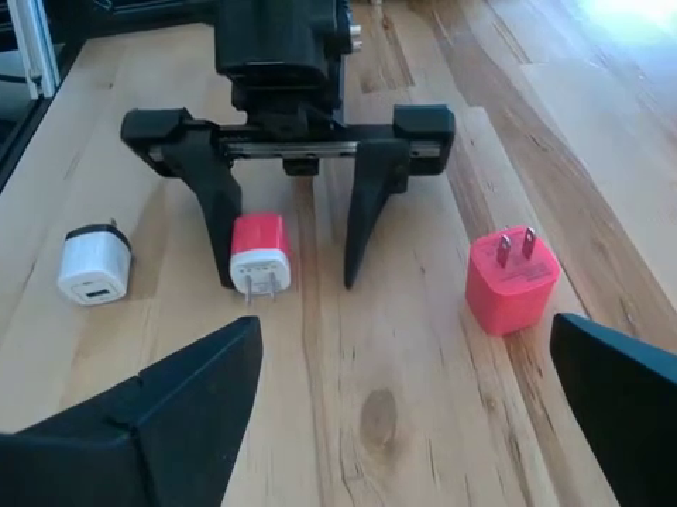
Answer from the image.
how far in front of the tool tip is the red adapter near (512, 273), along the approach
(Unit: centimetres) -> 9.1 centimetres.
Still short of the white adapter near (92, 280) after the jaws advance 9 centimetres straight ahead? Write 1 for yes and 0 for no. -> 1
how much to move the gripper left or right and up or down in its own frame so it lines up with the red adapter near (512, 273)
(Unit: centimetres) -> Right by 5.1 centimetres / down by 2.4 centimetres.
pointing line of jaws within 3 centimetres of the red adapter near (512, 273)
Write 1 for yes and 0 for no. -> 0
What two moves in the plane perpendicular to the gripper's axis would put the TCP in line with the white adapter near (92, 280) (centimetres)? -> Left by 16.1 centimetres / down by 4.3 centimetres.
